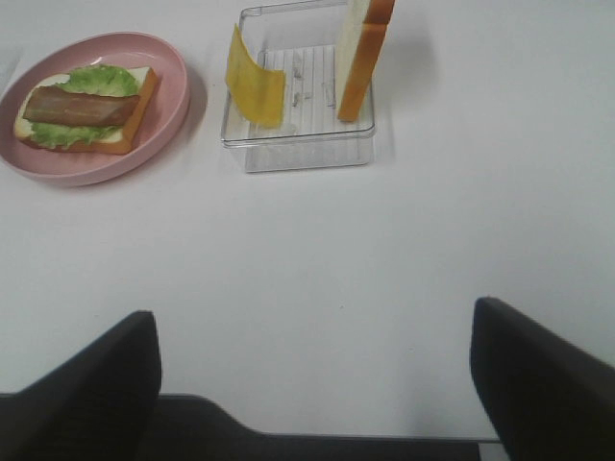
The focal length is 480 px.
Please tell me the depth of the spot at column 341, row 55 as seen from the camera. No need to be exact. 466 millimetres
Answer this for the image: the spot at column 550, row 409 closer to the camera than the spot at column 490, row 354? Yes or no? Yes
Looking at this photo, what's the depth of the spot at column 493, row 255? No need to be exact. 371 millimetres
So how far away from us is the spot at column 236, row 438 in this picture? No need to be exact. 332 millimetres
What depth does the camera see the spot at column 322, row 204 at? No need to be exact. 422 millimetres
